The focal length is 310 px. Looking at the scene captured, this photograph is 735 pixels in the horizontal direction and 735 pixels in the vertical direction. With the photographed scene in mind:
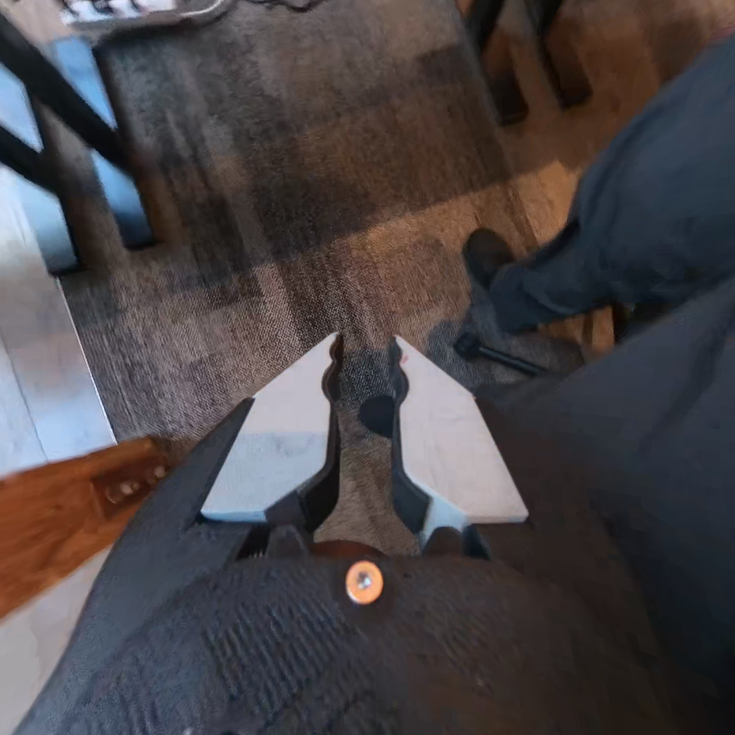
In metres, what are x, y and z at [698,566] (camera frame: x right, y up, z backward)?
(0.126, -0.076, -0.117)

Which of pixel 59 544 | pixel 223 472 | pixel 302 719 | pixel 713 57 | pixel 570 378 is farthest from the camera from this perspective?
pixel 59 544

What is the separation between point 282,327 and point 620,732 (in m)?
0.825

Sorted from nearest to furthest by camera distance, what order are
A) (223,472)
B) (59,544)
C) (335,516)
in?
1. (223,472)
2. (59,544)
3. (335,516)

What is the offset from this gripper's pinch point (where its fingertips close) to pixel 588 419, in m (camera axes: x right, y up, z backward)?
(0.127, -0.045, -0.025)

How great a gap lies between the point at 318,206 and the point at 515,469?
2.940ft

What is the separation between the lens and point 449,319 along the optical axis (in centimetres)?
83.2

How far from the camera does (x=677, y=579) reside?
12.1cm

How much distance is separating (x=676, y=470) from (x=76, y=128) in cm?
112.4

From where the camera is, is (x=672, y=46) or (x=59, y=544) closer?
(x=59, y=544)

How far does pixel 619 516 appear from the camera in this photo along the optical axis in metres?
0.142

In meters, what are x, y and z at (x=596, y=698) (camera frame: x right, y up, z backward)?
(0.029, -0.042, -0.039)

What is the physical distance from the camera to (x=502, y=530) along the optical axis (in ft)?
0.201

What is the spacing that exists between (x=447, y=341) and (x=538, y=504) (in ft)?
2.595

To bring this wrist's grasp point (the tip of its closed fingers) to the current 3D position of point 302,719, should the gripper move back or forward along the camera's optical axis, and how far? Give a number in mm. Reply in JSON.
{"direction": "back", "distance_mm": 115}

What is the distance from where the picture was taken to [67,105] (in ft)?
2.137

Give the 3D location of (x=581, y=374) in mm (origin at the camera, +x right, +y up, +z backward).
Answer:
(141, -5, -204)

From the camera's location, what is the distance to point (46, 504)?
0.490 metres

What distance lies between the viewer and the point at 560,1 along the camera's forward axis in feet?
2.654

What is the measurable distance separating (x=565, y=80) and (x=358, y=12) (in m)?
0.602

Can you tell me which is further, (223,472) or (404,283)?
(404,283)

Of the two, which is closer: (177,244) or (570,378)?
(570,378)

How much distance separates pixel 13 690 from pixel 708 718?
4.325 feet

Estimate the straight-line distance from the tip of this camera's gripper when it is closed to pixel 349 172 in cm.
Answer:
85.5

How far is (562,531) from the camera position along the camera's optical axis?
0.061m

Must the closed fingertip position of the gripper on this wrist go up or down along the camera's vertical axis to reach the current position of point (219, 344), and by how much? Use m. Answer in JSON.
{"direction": "up", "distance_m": 0.045}

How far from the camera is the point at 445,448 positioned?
0.257ft
